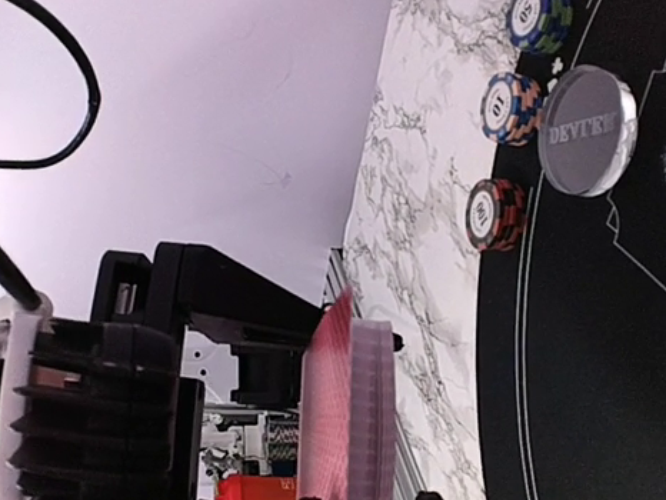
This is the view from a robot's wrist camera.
[request] What distance is the spot at pixel [385, 190] from the camera at?
[reply] 498 millimeters
[request] Which is the far one, the spot at pixel [610, 75] or the spot at pixel [136, 109]?
[reply] the spot at pixel [136, 109]
[request] How far back from the lens is the spot at pixel [370, 97]?
[reply] 625 millimeters
[request] Camera-to-spot at pixel [35, 86] range?
[reply] 553 millimeters
[request] Depth estimate for the spot at pixel [220, 79], please.
[reply] 590 millimeters
[request] How far does the spot at pixel [610, 75] sit from the spot at pixel [227, 330]?
[reply] 184 millimeters
